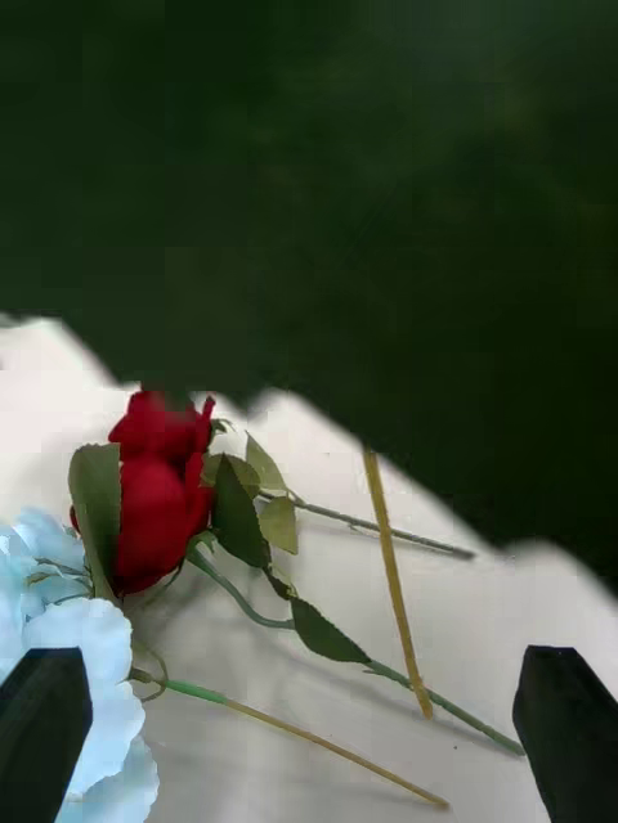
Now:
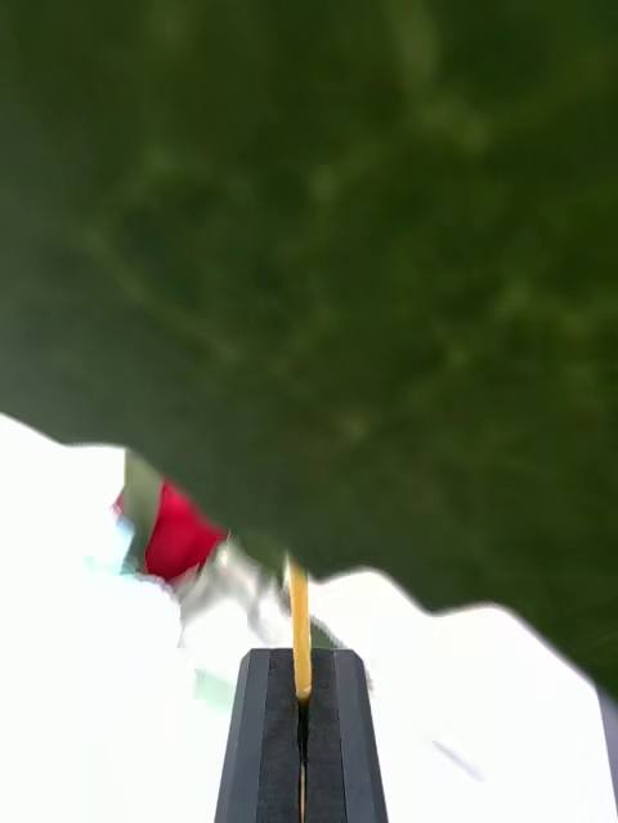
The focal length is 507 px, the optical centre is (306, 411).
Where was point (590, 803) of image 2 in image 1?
out of view
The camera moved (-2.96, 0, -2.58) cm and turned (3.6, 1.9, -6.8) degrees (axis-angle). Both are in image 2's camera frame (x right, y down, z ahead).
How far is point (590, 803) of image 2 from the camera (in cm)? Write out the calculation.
In image 1: out of view, so can't triangulate
Estimated depth ≈ 36.3 cm
